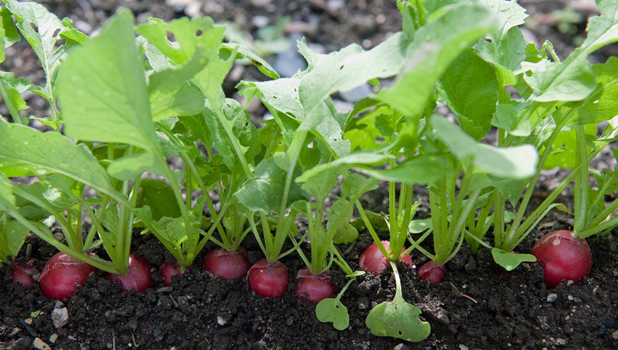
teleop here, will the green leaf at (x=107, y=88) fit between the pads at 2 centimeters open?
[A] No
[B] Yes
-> A
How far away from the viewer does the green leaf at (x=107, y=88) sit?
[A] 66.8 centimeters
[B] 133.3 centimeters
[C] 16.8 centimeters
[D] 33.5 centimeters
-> D
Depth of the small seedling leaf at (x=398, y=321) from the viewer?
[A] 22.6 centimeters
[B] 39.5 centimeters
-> B
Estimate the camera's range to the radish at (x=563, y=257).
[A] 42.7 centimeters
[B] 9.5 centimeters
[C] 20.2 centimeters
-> A
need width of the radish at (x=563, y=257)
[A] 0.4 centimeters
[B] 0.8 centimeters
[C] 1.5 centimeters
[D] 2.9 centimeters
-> D
